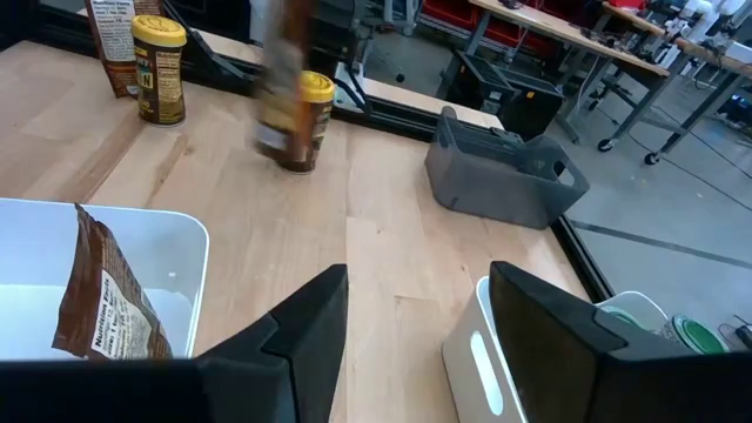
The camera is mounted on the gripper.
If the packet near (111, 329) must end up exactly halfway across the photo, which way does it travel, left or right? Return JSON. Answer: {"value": "right"}
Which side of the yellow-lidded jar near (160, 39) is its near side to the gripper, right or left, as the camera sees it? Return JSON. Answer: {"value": "right"}
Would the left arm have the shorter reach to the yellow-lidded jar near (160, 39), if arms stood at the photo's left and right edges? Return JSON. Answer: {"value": "yes"}
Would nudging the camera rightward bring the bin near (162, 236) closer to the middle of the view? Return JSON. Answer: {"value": "no"}
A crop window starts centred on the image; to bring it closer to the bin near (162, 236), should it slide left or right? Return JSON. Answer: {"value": "left"}
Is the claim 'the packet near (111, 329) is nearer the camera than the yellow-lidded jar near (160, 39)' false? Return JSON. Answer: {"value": "no"}
